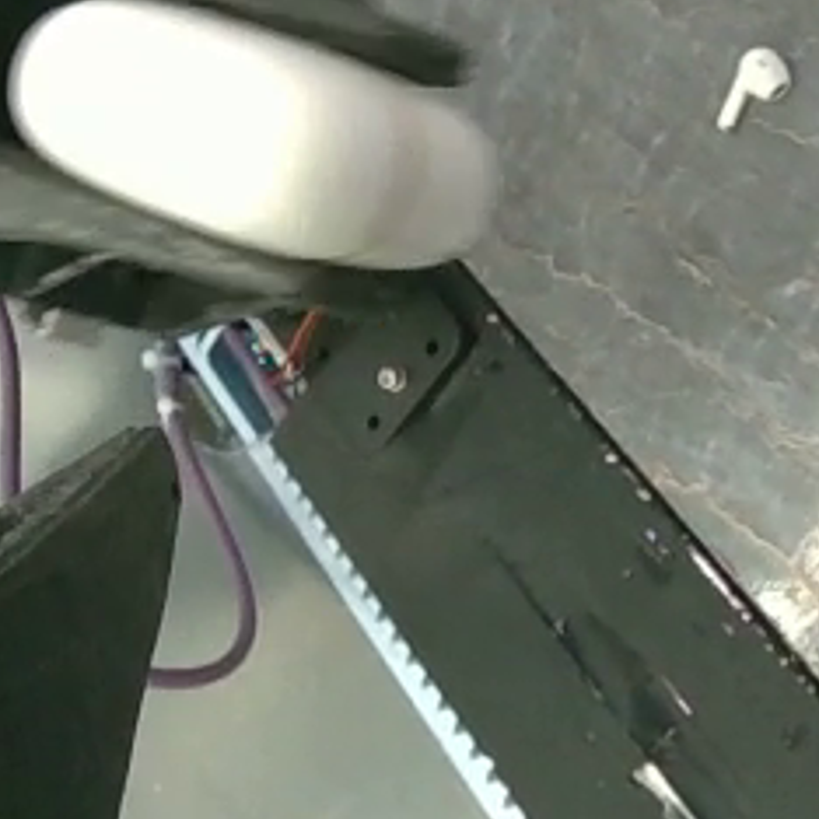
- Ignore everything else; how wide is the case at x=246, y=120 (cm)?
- 2.3 cm
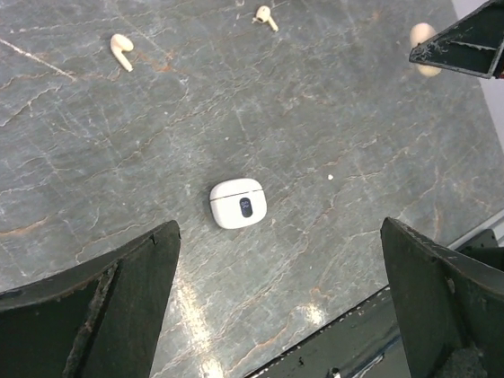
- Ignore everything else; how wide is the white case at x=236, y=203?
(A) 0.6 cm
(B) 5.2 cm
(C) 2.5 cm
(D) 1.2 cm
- B
